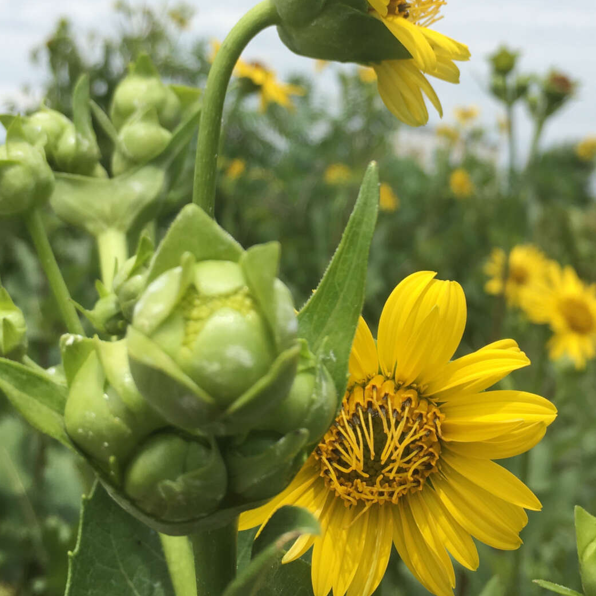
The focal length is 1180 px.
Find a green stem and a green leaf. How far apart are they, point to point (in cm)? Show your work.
Green stem: at (218, 99), depth ≈ 20.1 cm
Green leaf: at (343, 289), depth ≈ 17.7 cm
Difference in the image plane ≈ 3.6 cm
Depth difference = 20.1 - 17.7 = 2.4 cm
Straight-line distance = √(difference in the image plane² + depth difference²) = √(3.6² + 2.4²) = 4.3 cm
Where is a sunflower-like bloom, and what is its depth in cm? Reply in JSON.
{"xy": [417, 452], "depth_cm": 22.2}
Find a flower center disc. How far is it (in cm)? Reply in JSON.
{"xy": [381, 443], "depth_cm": 22.2}
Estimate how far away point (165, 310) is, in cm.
15.6
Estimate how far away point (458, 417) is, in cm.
22.2
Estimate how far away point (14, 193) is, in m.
0.23
